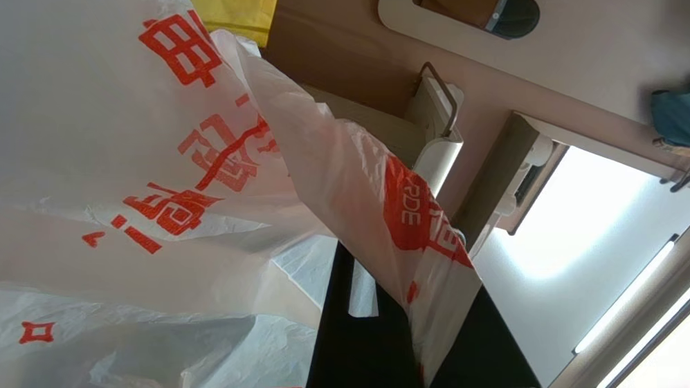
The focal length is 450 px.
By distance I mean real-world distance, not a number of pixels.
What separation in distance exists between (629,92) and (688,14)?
173 millimetres

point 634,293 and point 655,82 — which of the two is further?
point 634,293

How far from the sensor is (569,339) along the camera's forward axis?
1.33 meters

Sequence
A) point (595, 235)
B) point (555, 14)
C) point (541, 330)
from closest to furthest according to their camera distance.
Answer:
1. point (555, 14)
2. point (595, 235)
3. point (541, 330)

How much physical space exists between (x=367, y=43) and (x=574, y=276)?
2.733ft

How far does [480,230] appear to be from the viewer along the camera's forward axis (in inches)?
41.01

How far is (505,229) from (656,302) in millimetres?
516

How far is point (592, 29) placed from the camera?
0.92 m

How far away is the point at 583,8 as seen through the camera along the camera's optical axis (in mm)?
898

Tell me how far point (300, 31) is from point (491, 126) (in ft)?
1.54

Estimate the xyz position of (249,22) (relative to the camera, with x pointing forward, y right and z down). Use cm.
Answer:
(73.7, -15.6, -28.0)

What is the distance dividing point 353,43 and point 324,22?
0.238 feet

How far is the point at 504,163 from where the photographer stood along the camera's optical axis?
1.00 m

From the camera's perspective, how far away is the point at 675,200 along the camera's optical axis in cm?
109.7

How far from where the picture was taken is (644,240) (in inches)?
45.47

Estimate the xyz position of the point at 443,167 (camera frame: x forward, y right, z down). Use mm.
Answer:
(638, 139, -39)

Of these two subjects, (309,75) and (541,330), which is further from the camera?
(541,330)

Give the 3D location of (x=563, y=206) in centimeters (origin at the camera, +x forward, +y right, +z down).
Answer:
(110.5, 53.8, 3.0)

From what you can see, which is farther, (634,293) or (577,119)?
(634,293)

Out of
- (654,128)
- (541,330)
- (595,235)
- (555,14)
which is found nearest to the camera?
(555,14)

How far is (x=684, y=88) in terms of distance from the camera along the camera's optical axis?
3.183ft

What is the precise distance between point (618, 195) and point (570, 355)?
55.9 centimetres

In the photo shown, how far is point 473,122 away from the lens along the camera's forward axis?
1013mm
